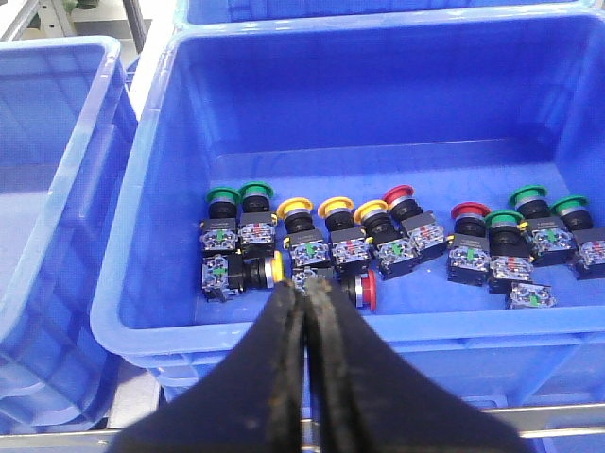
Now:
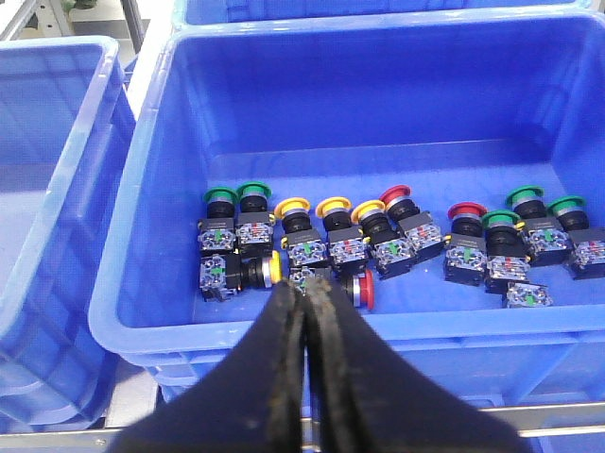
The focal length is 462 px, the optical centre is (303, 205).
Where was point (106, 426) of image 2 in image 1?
[108, 427]
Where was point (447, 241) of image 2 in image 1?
[450, 241]
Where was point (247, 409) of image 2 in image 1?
on the gripper
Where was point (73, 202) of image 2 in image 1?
[75, 202]
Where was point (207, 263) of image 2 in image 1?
[209, 264]
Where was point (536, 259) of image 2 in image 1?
[540, 259]
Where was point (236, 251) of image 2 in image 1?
[239, 251]
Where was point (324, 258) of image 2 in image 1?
[327, 258]
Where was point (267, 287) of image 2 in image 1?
[270, 287]
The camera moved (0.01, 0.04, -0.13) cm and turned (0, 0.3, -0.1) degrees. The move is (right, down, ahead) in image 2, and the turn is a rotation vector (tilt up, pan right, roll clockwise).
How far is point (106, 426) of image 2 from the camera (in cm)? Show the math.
Match in image 1: (108, 427)
Lens distortion: small
With the camera's turn undone = (108, 427) rotated by (0, -0.3, 0.1) degrees = (105, 427)
Disparity in x = 105 - 106 = -1 px, too small to triangulate
Depth by eye ≈ 36.7 cm
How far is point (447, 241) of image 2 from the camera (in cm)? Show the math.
Match in image 1: (450, 241)
Lens distortion: small
With the camera's turn undone = (450, 241) rotated by (0, -0.3, 0.1) degrees = (447, 241)
Disparity in x = 447 - 447 = 0 px, too small to triangulate
Depth by eye ≈ 44.9 cm
